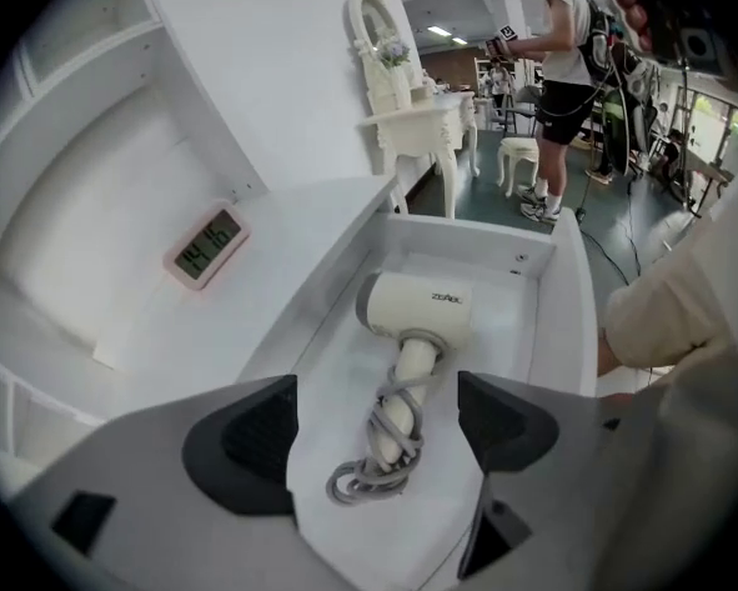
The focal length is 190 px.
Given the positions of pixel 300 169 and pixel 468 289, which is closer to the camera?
pixel 468 289

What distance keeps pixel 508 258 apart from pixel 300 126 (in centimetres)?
88.9

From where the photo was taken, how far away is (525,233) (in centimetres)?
18.0

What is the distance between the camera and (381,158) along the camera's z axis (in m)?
1.05

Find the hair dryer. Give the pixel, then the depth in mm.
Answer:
[415,312], 170 mm

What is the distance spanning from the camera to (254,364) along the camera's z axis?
143mm

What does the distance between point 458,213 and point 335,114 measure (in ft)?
3.39

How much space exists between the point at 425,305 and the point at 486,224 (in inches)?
5.71

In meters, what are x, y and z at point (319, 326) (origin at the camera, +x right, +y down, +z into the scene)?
(-0.080, 0.050, 0.295)

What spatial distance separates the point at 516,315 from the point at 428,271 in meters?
0.14

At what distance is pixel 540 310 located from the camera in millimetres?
175

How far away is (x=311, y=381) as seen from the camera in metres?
0.25

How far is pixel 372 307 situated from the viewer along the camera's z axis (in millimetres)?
192

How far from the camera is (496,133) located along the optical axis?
2001 millimetres

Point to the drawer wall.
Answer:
(575, 294)

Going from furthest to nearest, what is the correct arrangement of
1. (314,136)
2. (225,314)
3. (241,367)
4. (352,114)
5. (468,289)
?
(352,114) > (314,136) > (225,314) > (468,289) > (241,367)

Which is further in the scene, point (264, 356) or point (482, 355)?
point (482, 355)

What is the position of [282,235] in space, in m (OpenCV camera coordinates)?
(-0.120, -0.082, 0.241)

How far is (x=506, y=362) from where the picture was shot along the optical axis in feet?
0.57
